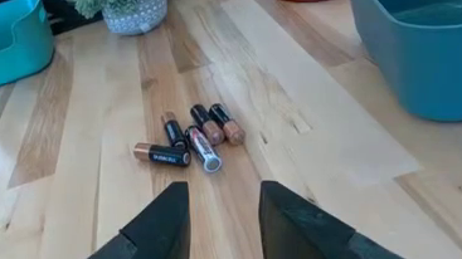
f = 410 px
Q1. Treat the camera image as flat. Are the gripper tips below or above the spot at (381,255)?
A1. The gripper tips appear above the spot at (381,255) in the camera image.

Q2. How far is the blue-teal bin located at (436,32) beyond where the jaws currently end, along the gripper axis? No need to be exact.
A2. About 15 centimetres.

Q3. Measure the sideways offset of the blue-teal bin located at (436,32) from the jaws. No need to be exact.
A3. 14 centimetres to the right, approximately.

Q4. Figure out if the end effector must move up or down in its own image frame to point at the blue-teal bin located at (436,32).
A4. Head up to aim at the blue-teal bin located at (436,32).

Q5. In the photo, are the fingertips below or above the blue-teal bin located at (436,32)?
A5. In the photo, the fingertips are below the blue-teal bin located at (436,32).

